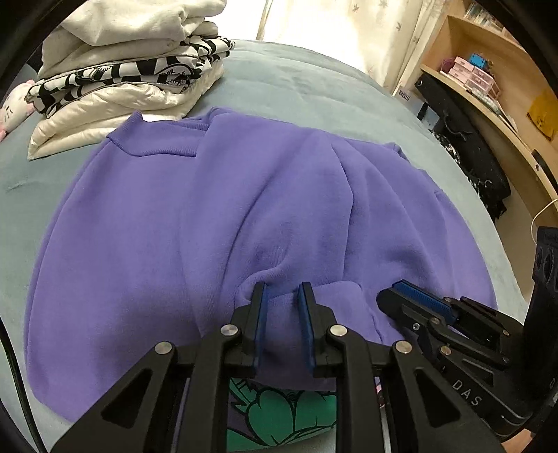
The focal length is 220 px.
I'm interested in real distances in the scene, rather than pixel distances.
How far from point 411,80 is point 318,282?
1.42 metres

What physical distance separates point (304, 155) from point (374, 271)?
4.16 inches

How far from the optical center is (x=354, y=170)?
6.85 inches

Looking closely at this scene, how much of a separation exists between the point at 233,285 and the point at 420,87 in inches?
51.42

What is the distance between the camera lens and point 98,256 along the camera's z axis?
114mm

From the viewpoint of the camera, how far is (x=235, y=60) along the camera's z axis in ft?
1.40

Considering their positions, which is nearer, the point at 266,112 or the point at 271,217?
the point at 271,217

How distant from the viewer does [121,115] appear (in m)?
0.18

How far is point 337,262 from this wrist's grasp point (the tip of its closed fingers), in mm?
42

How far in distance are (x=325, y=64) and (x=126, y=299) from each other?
0.93 m

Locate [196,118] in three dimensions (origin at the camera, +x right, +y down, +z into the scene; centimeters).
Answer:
(-9.6, -13.8, 21.2)

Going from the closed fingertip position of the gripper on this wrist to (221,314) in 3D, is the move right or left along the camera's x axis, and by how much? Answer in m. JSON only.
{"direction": "left", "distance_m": 0.028}

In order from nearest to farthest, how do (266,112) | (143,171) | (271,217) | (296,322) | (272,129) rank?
(296,322)
(271,217)
(143,171)
(272,129)
(266,112)

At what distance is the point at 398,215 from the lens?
16.3 centimetres

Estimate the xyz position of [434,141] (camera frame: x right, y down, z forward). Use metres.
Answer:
(0.501, -0.305, 0.504)

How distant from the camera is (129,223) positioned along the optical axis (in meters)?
0.13

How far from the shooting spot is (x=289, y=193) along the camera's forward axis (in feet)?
0.46

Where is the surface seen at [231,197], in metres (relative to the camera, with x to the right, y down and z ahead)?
(-0.029, -0.024, 0.130)

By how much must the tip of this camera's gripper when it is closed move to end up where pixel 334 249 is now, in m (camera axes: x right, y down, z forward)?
(0.036, -0.027, 0.001)

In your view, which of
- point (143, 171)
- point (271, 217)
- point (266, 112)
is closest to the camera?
point (271, 217)

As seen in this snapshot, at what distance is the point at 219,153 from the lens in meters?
0.15

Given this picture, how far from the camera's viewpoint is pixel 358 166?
0.584 ft

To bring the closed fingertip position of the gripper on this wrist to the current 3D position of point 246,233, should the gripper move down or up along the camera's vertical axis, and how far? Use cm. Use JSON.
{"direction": "up", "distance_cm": 3.7}

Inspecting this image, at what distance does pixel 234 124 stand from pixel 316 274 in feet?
0.47

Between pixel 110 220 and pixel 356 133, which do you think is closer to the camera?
pixel 110 220

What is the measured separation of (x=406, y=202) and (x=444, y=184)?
0.933ft

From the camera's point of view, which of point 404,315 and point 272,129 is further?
point 272,129
